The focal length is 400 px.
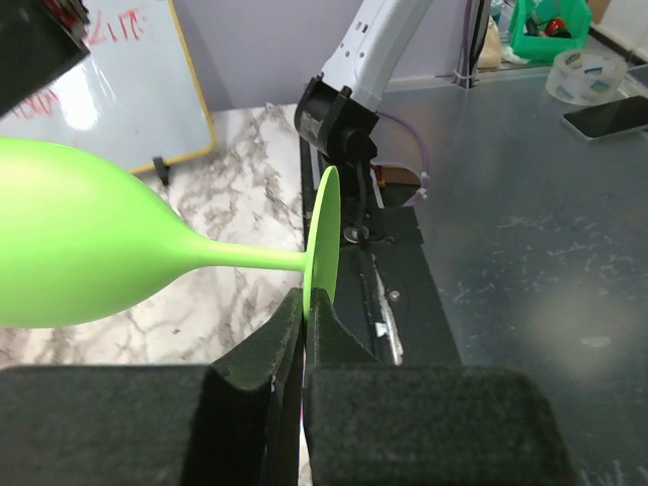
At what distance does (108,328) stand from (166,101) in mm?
331

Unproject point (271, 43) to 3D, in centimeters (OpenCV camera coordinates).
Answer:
(-9.7, -36.0, 69.2)

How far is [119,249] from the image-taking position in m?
0.144

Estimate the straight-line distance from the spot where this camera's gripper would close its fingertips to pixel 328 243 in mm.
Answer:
31

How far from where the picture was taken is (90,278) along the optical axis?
0.470 feet

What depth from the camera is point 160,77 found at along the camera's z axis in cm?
56.3

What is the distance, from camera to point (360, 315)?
0.421 meters

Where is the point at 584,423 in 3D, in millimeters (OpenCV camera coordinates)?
(221, 151, 336)

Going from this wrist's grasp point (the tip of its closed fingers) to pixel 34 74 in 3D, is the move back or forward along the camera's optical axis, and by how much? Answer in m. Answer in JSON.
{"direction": "forward", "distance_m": 0.118}

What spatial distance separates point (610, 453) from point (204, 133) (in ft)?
1.964

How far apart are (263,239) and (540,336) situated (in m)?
0.327

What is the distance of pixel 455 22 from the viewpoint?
66.9 cm

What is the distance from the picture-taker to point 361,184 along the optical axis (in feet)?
1.577

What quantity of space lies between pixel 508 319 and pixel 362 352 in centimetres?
37.0

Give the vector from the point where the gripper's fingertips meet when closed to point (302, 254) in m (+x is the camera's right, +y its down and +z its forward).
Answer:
(-0.003, -0.016, 0.003)

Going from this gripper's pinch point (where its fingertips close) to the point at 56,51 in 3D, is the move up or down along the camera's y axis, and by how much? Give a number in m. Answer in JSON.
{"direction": "up", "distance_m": 0.151}

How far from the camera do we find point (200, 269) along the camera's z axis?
1.554ft

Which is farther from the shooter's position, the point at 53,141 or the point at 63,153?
the point at 53,141

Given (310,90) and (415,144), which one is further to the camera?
(415,144)

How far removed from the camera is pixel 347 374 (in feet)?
0.109

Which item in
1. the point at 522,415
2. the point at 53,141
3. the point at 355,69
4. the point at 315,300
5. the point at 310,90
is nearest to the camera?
the point at 522,415

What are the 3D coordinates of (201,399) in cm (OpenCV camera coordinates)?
(-1.1, 1.3, 3.5)

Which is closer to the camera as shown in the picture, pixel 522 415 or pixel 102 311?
pixel 522 415

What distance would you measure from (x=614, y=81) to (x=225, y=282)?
0.693m

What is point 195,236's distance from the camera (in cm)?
15.7

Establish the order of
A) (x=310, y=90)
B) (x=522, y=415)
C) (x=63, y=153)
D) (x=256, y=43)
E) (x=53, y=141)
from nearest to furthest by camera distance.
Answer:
1. (x=522, y=415)
2. (x=63, y=153)
3. (x=310, y=90)
4. (x=53, y=141)
5. (x=256, y=43)

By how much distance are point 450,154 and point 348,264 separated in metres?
0.258
